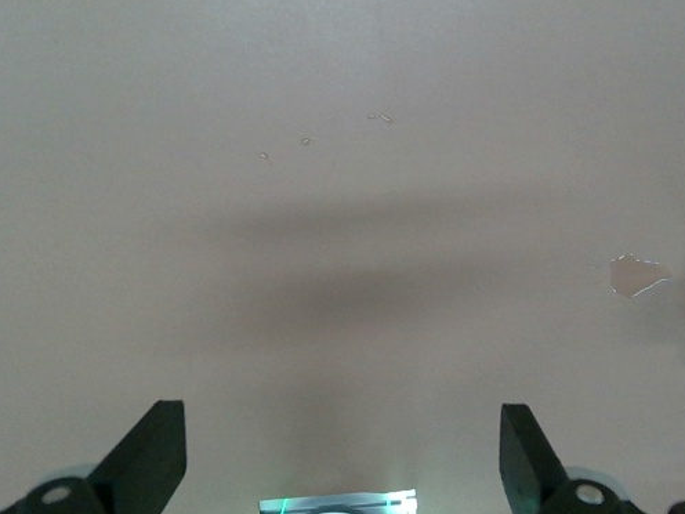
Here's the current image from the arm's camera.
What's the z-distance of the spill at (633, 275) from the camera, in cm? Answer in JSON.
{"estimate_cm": 60.2}

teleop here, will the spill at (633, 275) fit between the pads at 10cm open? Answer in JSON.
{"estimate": true}

